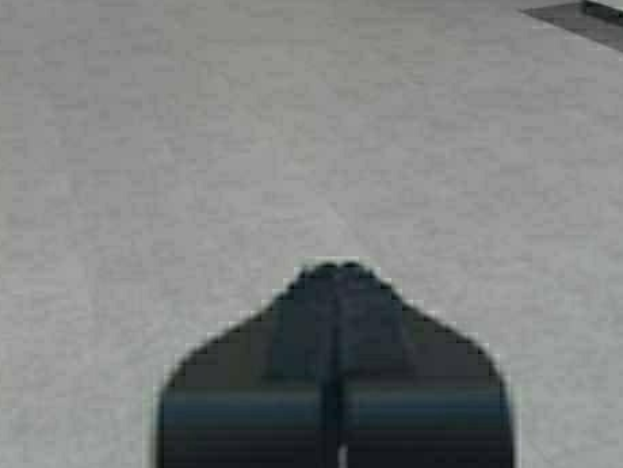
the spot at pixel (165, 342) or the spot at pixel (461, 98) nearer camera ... The spot at pixel (165, 342).
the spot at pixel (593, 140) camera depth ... 3.14 m.
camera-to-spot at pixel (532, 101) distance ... 3.54 m.
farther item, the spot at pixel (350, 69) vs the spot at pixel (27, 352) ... The spot at pixel (350, 69).
